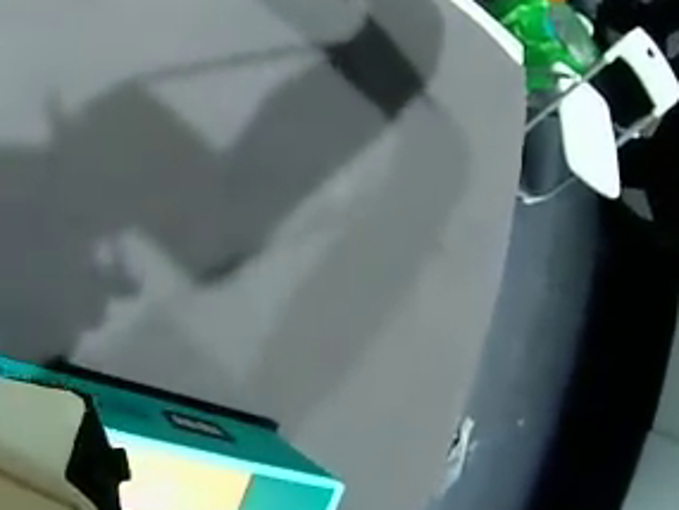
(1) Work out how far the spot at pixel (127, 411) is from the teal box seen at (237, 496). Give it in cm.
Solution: Approx. 19.0cm.
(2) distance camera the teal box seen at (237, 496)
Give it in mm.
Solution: Approx. 460mm.
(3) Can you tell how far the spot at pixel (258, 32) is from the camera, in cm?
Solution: Approx. 49.7cm.
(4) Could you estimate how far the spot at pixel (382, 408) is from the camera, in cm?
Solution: Approx. 56.8cm.
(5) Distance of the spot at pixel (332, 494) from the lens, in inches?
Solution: Approx. 14.5in.
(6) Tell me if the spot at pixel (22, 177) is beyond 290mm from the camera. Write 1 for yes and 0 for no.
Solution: 1
